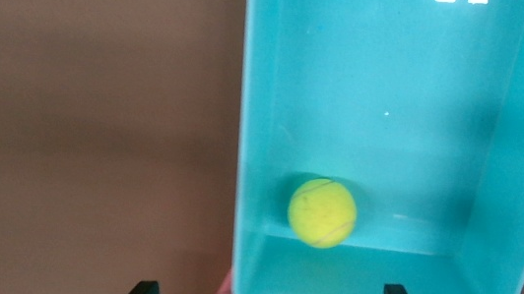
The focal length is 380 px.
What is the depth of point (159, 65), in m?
0.360
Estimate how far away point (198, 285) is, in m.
0.443
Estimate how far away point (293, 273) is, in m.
0.364
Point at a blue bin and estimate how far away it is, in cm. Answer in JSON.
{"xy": [427, 51], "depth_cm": 34.2}
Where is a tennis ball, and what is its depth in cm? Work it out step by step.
Position in the image: (322, 208)
Edges: (298, 189), (346, 237)
Span in the image = √((346 - 298)² + (237 - 189)²) = 68 px
Real span ≈ 6.2 cm
Depth = focal length × real span / span in the image = 380 × 6.2 / 68 = 34.6 cm
